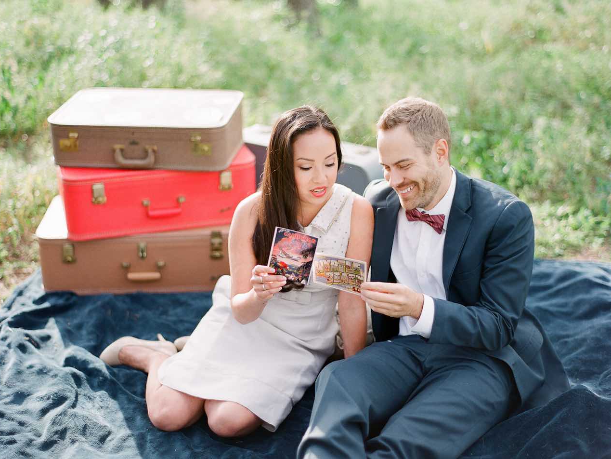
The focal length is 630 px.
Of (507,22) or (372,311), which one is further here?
(507,22)

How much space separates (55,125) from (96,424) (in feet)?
6.82

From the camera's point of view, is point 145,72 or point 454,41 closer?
point 145,72

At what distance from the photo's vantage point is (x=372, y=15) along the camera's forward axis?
1182 cm

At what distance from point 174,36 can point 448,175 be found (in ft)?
21.7

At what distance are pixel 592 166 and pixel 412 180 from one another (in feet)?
13.1

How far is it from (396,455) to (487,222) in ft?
3.67

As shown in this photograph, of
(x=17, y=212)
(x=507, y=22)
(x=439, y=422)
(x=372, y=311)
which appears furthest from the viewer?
(x=507, y=22)

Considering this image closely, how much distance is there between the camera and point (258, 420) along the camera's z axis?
3145mm

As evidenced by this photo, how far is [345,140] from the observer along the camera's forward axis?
21.9 feet

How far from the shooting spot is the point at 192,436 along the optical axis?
10.5 ft

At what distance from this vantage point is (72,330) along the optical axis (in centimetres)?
412

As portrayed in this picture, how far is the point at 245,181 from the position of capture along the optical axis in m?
4.65

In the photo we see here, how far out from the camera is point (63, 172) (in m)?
4.34

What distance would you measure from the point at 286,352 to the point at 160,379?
681 mm

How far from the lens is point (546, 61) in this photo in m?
7.81

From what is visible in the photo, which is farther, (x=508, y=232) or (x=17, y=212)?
(x=17, y=212)

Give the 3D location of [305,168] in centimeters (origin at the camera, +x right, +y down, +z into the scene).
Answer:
(0, -30, 304)

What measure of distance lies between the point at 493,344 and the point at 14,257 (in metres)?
3.98

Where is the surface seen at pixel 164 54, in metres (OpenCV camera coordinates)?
(-1.71, -2.11, 7.60)

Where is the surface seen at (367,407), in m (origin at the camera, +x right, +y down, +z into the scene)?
(0.27, 0.78, 2.76)

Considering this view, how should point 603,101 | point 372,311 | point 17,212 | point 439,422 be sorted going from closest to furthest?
1. point 439,422
2. point 372,311
3. point 17,212
4. point 603,101

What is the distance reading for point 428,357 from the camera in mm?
3066
